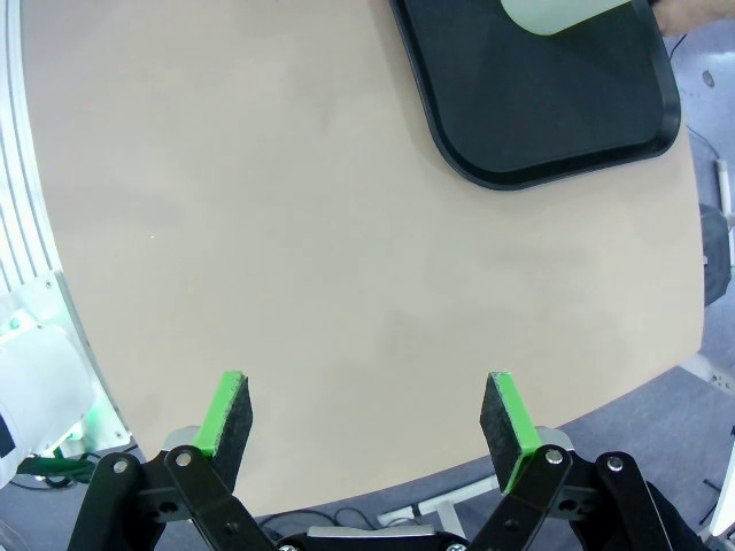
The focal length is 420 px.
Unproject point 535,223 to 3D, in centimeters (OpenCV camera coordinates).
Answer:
(13.7, -5.1, 32.2)

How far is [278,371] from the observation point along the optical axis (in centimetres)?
32.6

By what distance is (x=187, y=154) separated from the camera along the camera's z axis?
0.28m

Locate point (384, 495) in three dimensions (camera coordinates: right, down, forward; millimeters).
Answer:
(51, 723, 1308)

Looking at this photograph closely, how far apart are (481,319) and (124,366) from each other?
307mm

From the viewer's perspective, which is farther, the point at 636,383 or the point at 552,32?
the point at 636,383

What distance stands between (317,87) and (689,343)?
470 mm

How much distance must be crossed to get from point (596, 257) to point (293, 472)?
336 mm

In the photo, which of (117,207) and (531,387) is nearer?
(117,207)

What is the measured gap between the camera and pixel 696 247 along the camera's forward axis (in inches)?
13.71

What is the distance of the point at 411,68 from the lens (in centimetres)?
27.9

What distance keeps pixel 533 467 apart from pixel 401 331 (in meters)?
0.24

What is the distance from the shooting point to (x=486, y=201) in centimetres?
31.4

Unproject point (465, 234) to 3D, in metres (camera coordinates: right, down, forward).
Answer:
(0.075, -0.039, 0.318)

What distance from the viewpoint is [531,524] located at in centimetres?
6.9

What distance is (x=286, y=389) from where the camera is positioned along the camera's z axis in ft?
1.08

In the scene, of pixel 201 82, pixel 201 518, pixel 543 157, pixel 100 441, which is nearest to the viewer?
pixel 201 518

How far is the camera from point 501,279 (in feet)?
1.08

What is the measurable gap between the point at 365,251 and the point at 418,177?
0.07m

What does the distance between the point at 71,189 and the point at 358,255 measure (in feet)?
0.81

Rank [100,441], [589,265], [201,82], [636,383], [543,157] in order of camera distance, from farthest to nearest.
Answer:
[100,441], [636,383], [589,265], [543,157], [201,82]

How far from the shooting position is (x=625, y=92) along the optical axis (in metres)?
0.30

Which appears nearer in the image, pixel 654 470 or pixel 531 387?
pixel 531 387
